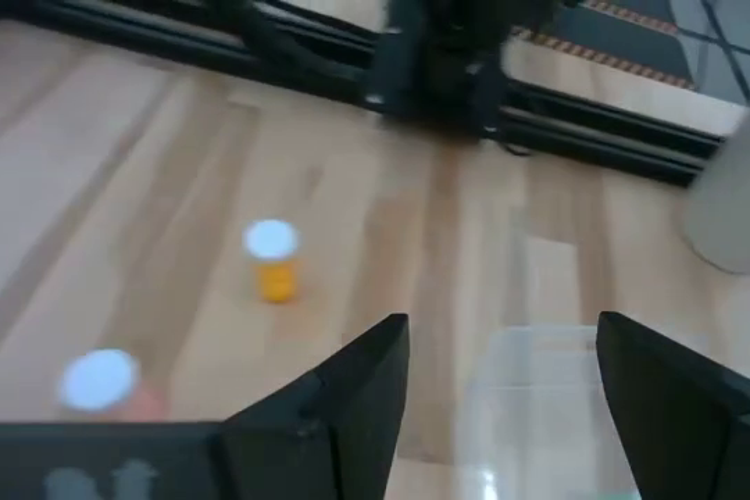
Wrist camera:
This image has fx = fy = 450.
Input: Suppose the image were accidentally flipped horizontally. Would the white cap at (100,377) then show up to the right or left of the pale orange medicine bottle at (270,235)?
Output: right
Input: As a shutter curtain closes across the frame starting from the right, which is hidden last, the white cap at (100,377) or the pale orange medicine bottle at (270,235)?
Output: the white cap
